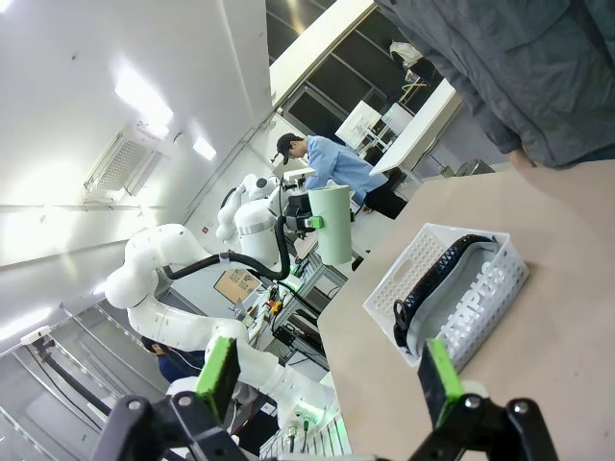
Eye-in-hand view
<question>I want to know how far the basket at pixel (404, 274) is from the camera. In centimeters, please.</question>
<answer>68.1cm.</answer>
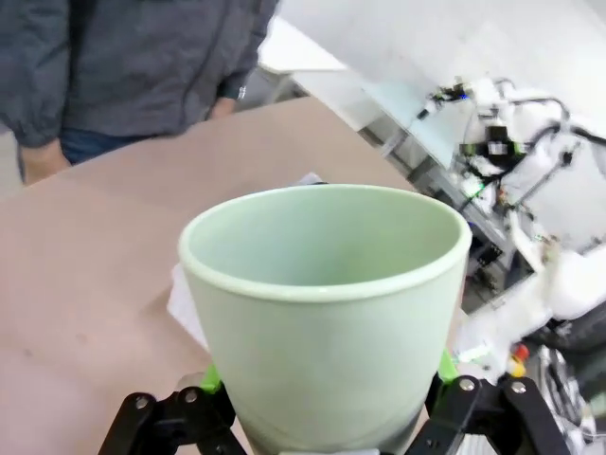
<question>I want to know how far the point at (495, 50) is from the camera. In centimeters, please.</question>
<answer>248.5cm.</answer>
